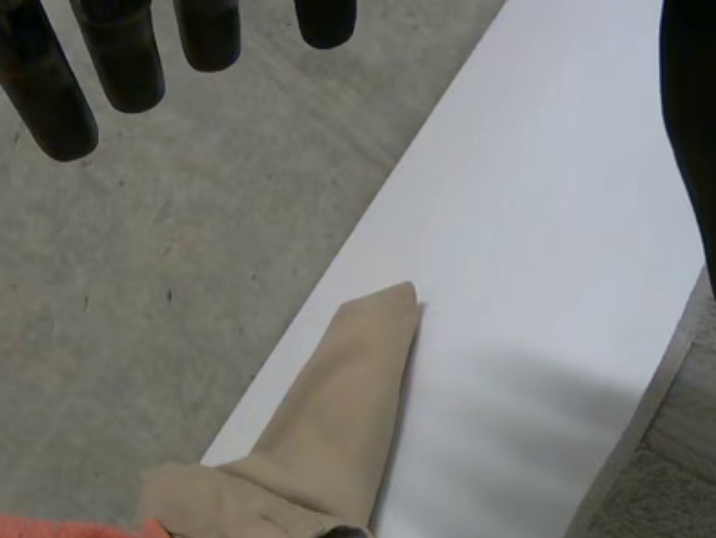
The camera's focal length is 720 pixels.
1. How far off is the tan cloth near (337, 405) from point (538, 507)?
Around 0.139 m.
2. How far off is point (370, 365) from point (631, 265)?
Around 0.141 m.
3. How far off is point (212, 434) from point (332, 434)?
Around 0.277 m.
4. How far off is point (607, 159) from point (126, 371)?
Around 0.406 m.
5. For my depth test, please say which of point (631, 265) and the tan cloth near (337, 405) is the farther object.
The tan cloth near (337, 405).
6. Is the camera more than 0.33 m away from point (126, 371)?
Yes.
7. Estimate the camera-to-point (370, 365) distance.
Around 0.375 m.
